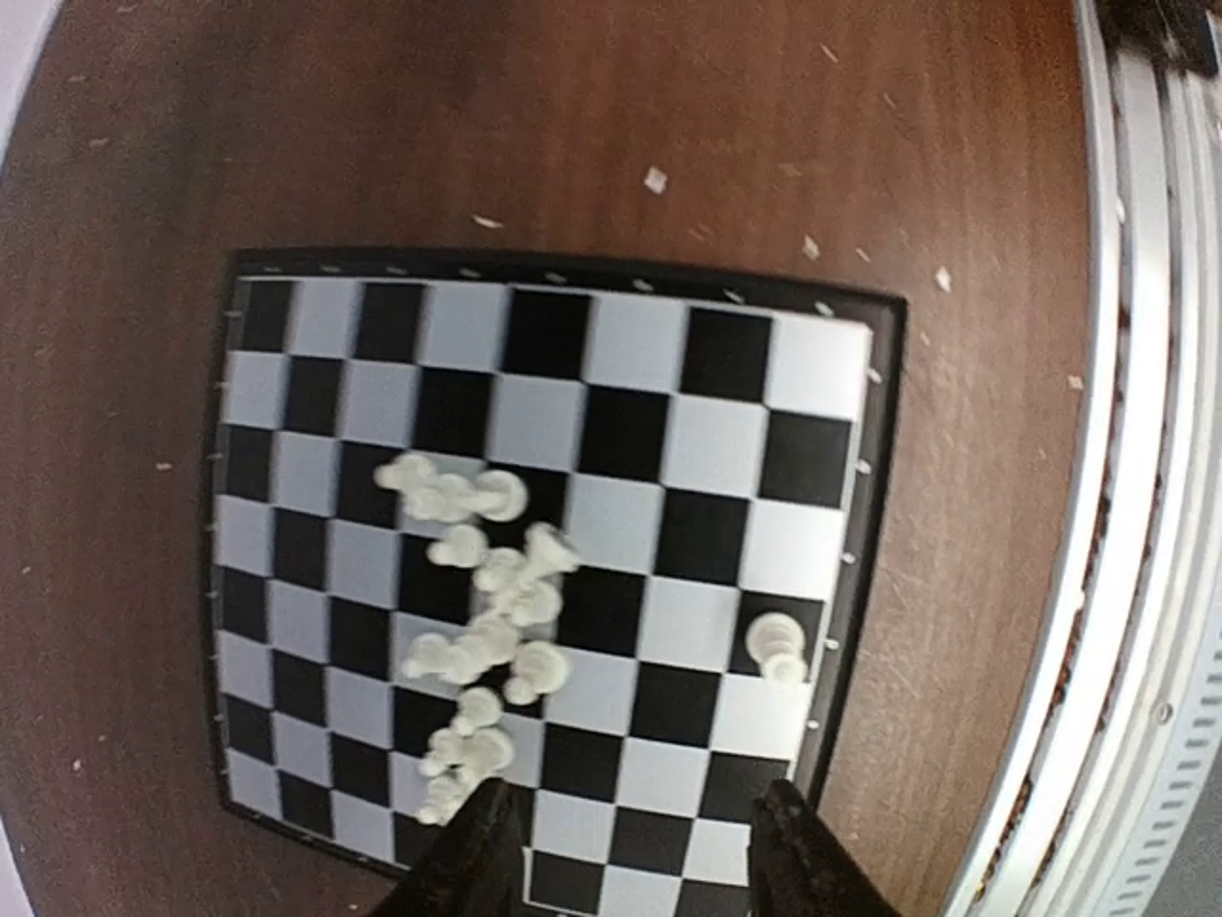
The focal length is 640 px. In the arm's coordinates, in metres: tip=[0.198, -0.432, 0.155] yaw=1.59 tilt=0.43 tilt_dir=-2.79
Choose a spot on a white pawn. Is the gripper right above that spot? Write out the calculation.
White pawn: at (461, 549)
Spot straight below the gripper: (689, 620)
Offset right in the picture ≈ -0.082 m
Offset up in the picture ≈ 0.025 m
Picture right, in the arm's axes = (cos(yaw), sin(yaw)) = (cos(1.59), sin(1.59)) = (-0.019, 1.000)
Picture up, in the arm's axes = (-sin(yaw), cos(yaw)) = (-1.000, -0.019)
Move = offset right × picture right + offset up × picture up = -0.082 × (-0.019, 1.000) + 0.025 × (-1.000, -0.019) = (-0.023, -0.082) m
Target = tip + move = (0.198, -0.432) + (-0.023, -0.082) = (0.175, -0.514) m
Length of the move = √((-0.023)² + (-0.082)²) = 0.085 m
Lined up (within 0.02 m)? 0.085 ≥ 0.02, so no
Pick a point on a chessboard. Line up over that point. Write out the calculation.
Chessboard: at (694, 419)
Spot straight below the gripper: (689, 620)
Offset right in the picture ≈ 0.001 m
Offset up in the picture ≈ 0.070 m
Picture right, in the arm's axes = (cos(yaw), sin(yaw)) = (cos(1.59), sin(1.59)) = (-0.019, 1.000)
Picture up, in the arm's axes = (-sin(yaw), cos(yaw)) = (-1.000, -0.019)
Move = offset right × picture right + offset up × picture up = 0.001 × (-0.019, 1.000) + 0.070 × (-1.000, -0.019) = (-0.070, 0.000) m
Target = tip + move = (0.198, -0.432) + (-0.070, 0.000) = (0.128, -0.432) m
Length of the move = √((-0.070)² + 0.000²) = 0.070 m
Lined up already (within 0.02 m)? 0.070 ≥ 0.02, so no
